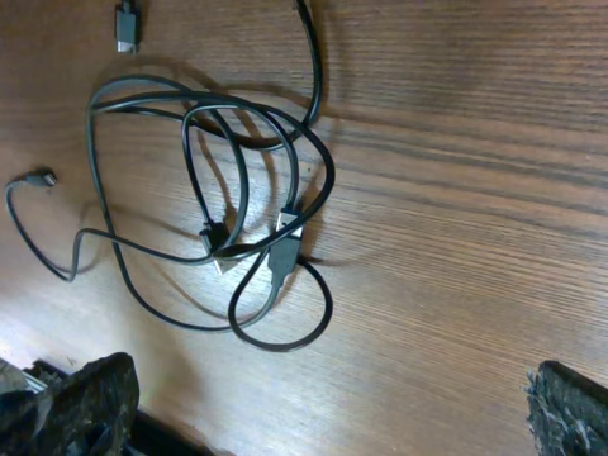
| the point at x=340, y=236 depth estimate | 20 cm |
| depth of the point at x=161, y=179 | 25 cm |
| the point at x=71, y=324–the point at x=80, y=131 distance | 26 cm |
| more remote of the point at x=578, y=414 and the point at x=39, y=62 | the point at x=39, y=62 |
